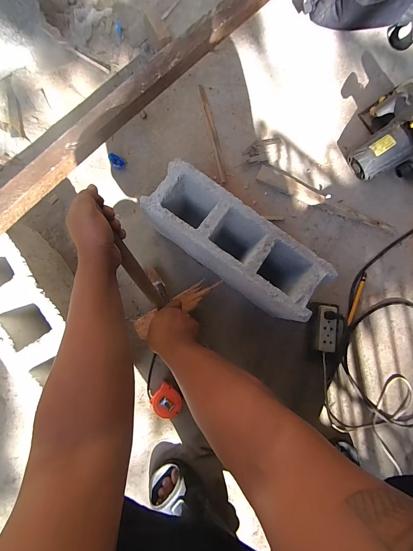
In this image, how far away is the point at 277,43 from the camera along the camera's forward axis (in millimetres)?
752

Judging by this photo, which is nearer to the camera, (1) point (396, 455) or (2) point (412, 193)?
(1) point (396, 455)

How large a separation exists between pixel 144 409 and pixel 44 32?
2.985ft

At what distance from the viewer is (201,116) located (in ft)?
2.32

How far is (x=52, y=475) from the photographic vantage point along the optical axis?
0.21 metres

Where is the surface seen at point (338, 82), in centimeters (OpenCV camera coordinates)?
(39.2, -57.4, 75.4)

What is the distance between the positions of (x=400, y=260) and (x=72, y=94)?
96.8cm

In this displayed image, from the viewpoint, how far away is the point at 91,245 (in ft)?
1.19

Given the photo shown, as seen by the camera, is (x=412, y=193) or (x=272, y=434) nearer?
(x=272, y=434)

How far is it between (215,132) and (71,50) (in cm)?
39.9

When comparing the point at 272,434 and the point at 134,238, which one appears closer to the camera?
the point at 272,434

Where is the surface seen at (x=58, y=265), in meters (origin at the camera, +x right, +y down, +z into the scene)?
(-0.330, -0.023, 0.565)

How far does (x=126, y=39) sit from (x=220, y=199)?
58.8 cm

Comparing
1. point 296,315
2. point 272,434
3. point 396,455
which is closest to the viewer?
point 272,434

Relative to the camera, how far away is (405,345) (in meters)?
0.68

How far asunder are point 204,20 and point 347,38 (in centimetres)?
50.8

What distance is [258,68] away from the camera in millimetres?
737

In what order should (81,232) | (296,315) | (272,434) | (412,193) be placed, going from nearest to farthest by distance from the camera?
(272,434) → (81,232) → (296,315) → (412,193)

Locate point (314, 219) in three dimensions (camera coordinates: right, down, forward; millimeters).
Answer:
(297, -154, 694)

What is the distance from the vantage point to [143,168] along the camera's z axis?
2.206 ft

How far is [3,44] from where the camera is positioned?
0.57 metres

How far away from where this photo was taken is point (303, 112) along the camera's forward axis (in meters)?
0.74

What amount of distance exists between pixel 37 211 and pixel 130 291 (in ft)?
1.00
